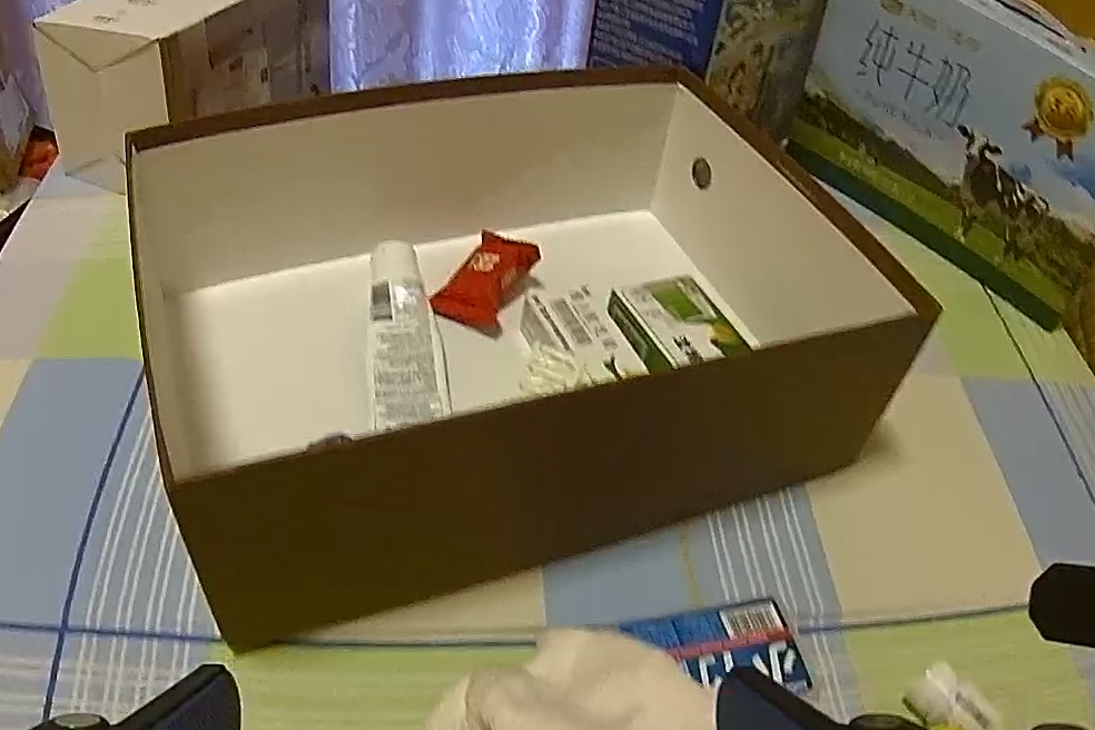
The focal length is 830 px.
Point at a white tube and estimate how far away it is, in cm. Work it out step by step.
Pixel: (405, 338)
Endpoints: (369, 337), (438, 333)
Apparent span = √((438 − 369)² + (337 − 333)²) = 69 px
True span ≈ 3.7 cm
Distance from the camera = focal length × true span / apparent span = 830 × 3.7 / 69 = 44.5 cm
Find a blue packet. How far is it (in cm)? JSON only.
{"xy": [726, 644], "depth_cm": 32.8}
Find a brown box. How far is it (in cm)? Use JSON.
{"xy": [570, 505], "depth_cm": 34.1}
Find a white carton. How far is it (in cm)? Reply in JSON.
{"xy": [191, 38], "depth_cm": 44.5}
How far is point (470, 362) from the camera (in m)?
0.455
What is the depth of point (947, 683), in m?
0.324
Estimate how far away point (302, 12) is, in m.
0.531
